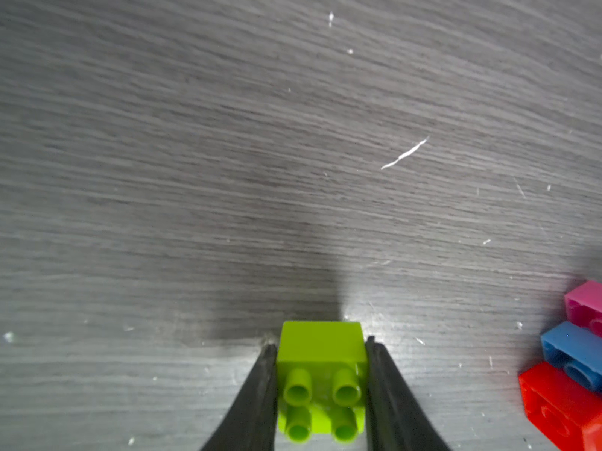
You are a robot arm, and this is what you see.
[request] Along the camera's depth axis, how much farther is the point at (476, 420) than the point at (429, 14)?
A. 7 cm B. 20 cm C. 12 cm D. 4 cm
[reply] D
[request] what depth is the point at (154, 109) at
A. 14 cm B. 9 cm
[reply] B
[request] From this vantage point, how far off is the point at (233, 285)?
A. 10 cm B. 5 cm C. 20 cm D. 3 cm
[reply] A
